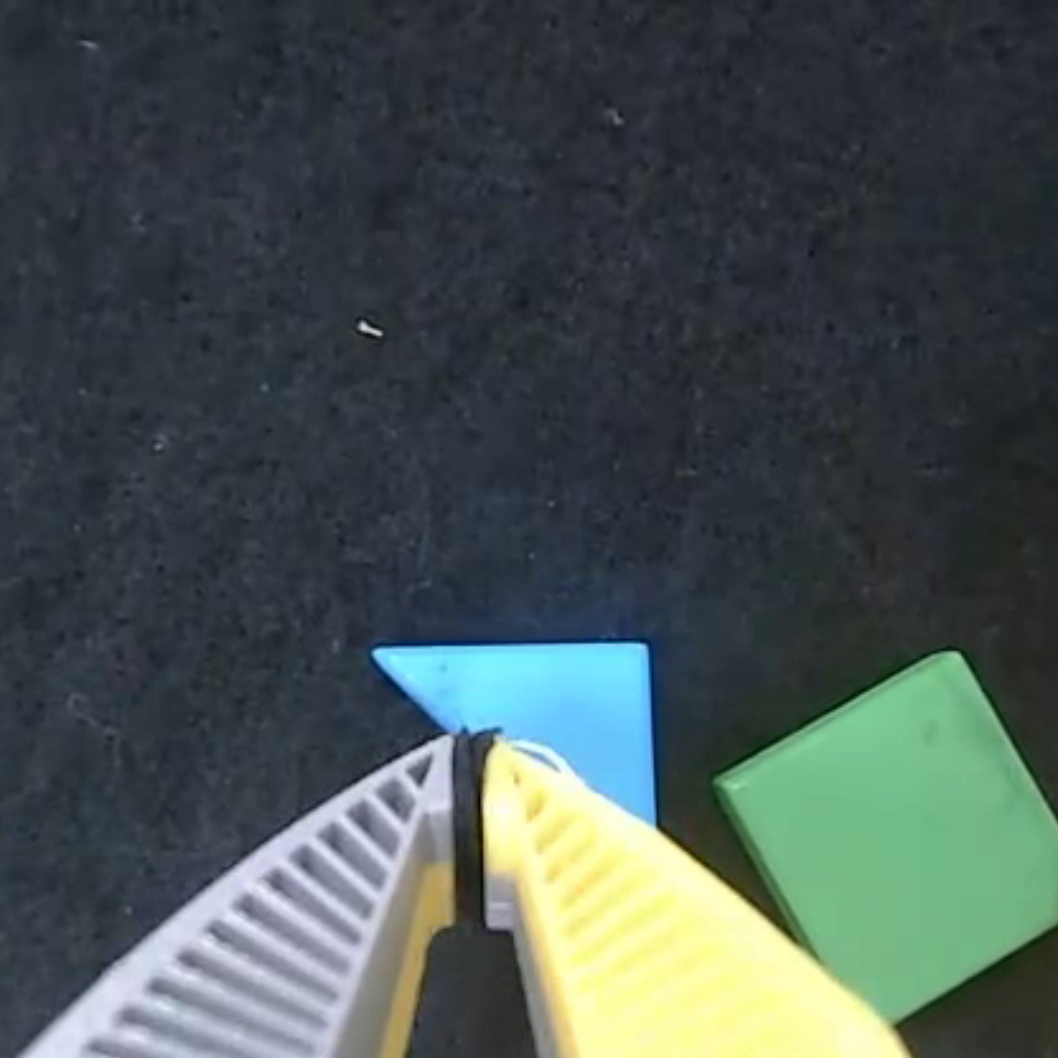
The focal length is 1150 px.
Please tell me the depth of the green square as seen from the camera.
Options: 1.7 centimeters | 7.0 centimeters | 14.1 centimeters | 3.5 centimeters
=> 14.1 centimeters
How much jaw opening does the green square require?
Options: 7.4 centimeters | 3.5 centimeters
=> 3.5 centimeters
